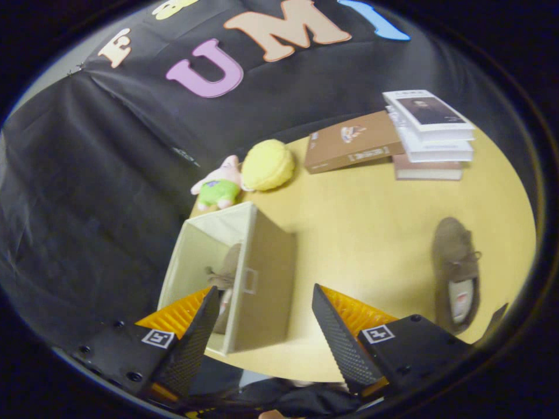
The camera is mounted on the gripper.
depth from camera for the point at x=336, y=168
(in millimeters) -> 493 mm.
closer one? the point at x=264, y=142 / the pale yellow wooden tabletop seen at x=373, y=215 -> The pale yellow wooden tabletop seen at x=373, y=215.
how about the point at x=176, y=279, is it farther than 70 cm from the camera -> No.
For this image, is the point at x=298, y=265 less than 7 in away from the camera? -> No.
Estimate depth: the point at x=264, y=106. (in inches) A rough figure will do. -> 28 in.
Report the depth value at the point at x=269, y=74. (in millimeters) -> 571 mm.
